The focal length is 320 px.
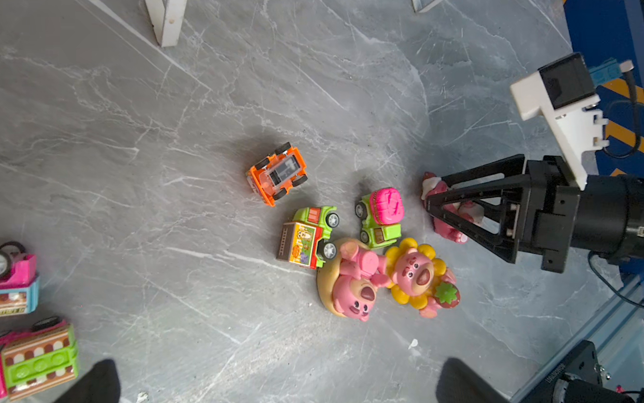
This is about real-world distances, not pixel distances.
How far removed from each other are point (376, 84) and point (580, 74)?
15.3cm

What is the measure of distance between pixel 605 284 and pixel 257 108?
2.012 feet

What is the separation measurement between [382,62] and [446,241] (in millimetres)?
192

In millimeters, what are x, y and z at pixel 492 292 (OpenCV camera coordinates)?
(196, 99, 415)

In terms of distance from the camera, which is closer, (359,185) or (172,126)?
(172,126)

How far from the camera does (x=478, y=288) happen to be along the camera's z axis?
401 mm

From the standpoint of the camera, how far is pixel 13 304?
14.9 cm

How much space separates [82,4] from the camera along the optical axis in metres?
0.192

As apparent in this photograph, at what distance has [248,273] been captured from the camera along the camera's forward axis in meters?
0.248

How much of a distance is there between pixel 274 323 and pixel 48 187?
7.08 inches

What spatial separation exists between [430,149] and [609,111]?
1.486 feet

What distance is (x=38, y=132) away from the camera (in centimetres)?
17.6

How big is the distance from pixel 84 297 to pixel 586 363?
0.621 metres

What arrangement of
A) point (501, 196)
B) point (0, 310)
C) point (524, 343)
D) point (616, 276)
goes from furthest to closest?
point (616, 276), point (524, 343), point (501, 196), point (0, 310)

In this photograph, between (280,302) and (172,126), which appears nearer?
(172,126)

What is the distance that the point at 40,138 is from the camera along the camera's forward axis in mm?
177

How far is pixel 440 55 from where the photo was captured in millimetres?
390

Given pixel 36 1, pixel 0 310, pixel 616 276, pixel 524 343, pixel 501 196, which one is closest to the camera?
pixel 0 310

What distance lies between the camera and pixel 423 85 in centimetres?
37.1

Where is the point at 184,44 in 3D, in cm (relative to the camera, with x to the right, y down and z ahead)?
(-10.4, -11.0, 22.8)

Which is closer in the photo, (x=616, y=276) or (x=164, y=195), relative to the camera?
(x=164, y=195)

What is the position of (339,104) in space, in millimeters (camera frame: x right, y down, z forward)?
(14, -86, 306)

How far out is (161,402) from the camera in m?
0.209
